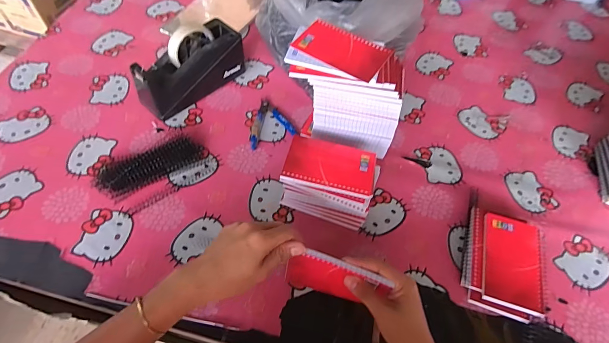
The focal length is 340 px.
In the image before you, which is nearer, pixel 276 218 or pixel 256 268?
pixel 256 268

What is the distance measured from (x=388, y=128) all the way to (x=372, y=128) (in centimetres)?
2.6

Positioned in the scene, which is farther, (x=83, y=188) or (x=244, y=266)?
(x=83, y=188)

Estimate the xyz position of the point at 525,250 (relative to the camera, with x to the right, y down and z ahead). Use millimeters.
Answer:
(324, 116, 506)

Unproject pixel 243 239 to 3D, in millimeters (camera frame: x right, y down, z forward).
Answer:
(-68, 76, 384)

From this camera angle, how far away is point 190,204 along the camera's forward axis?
0.55m

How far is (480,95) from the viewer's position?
72.4 cm

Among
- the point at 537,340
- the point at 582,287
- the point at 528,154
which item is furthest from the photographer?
the point at 528,154

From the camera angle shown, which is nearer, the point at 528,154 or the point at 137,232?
the point at 137,232

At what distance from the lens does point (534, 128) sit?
2.233 ft

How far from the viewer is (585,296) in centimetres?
50.7

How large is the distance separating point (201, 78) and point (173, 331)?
422 millimetres

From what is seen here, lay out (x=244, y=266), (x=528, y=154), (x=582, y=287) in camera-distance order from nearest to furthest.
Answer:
(x=244, y=266)
(x=582, y=287)
(x=528, y=154)

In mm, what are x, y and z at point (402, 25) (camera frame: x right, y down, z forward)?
(179, -268, 634)

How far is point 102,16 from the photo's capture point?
0.81m

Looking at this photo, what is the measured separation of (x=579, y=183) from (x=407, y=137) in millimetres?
310

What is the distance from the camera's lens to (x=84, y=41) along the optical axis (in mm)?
751

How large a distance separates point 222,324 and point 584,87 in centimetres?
86.7

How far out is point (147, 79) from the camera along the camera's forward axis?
0.57 m

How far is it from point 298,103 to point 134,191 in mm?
332

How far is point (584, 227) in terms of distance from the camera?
56.4 centimetres

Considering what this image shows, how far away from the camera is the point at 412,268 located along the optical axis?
0.51m

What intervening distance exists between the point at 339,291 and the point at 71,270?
14.64 inches
